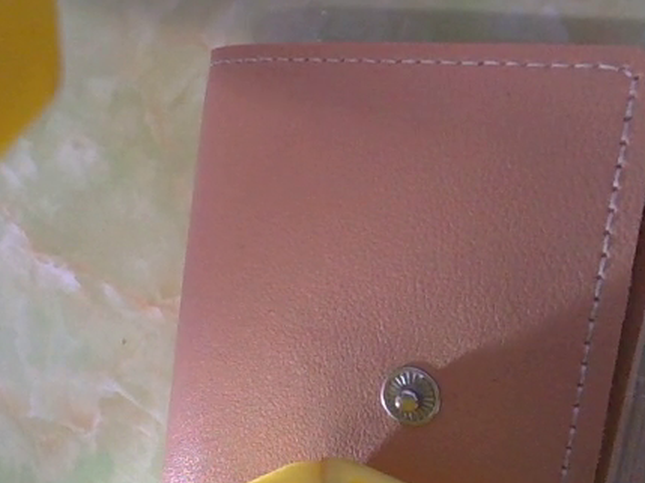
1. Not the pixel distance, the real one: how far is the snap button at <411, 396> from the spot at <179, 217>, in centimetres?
6.8
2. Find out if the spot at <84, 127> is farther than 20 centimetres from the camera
No
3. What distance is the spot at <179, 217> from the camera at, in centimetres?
13.0
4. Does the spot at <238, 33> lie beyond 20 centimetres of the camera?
No
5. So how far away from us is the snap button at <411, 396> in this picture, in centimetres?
8.9
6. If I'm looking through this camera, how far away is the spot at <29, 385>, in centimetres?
15.5
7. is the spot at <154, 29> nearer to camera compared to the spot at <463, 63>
No
